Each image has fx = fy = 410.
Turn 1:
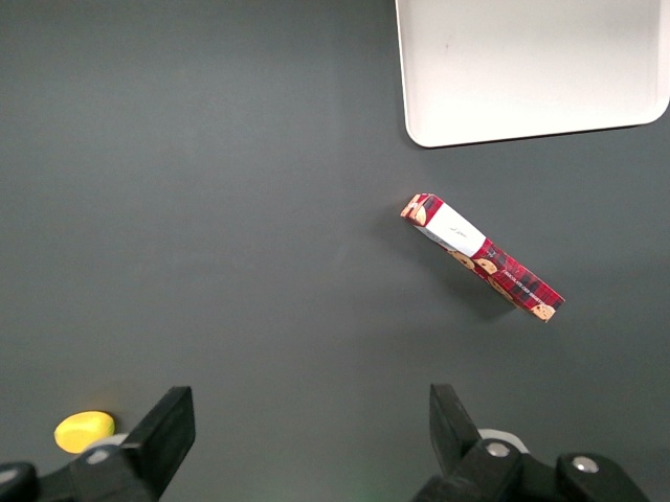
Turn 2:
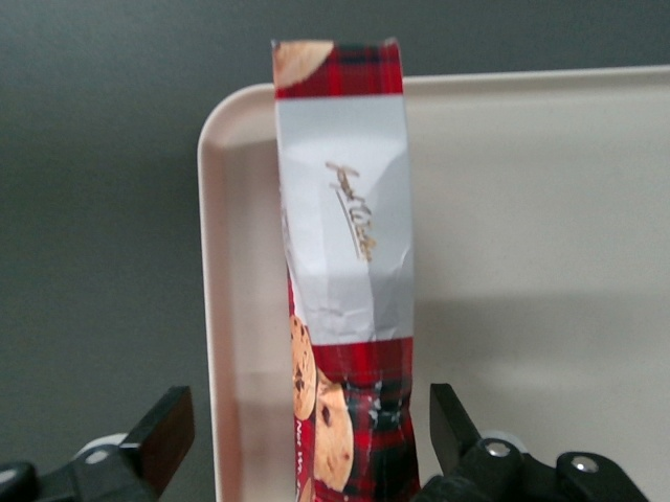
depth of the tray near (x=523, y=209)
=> 20.1 centimeters
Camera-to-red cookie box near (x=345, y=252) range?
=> 10.4 centimeters
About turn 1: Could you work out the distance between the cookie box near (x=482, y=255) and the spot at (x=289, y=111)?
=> 32.6 centimeters
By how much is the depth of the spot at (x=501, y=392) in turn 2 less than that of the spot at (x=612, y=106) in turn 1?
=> 38.0 centimeters
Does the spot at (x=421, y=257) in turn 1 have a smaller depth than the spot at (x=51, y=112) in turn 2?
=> no
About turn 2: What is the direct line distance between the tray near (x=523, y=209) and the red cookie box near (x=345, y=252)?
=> 13.4 centimeters
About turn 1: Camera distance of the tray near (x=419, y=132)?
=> 57.1 centimeters
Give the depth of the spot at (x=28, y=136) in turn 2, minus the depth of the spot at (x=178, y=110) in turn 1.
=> -37.1 centimeters
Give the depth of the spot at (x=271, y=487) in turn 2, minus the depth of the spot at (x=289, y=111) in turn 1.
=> -38.5 centimeters
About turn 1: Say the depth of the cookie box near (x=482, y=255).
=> 52.1 centimeters
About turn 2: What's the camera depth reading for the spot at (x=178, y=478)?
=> 17.9 centimeters
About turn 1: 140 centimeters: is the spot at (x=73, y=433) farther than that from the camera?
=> no
